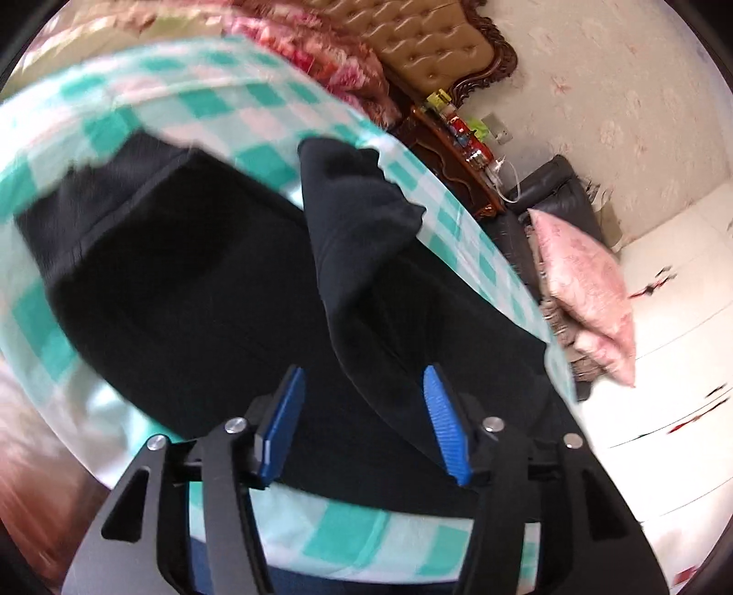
**quick q: the black pants located at (193, 284) under 0.3 meters from the cam?**
Yes.

**How far off is the spot at pixel (325, 481) from whoever took this picture? No need to be exact.**
0.16 meters.

**What's nearer the camera in this picture, the green-and-white checked cloth located at (257, 105) or the spot at pixel (544, 398)?**
The green-and-white checked cloth located at (257, 105).

**Distance of the wooden nightstand located at (454, 151) from the lens? No need to be exact.**
0.95 meters.

**How far back from the lens is the spot at pixel (268, 132)? No need to be exact.**
0.28 meters.

**Is the distance from the camera to the spot at pixel (365, 364) smaller than the distance from the camera to the spot at pixel (231, 286)?**
No.

**Which is nearer to the camera, would you say: the spot at pixel (293, 247) or the spot at pixel (582, 288)?**
The spot at pixel (293, 247).

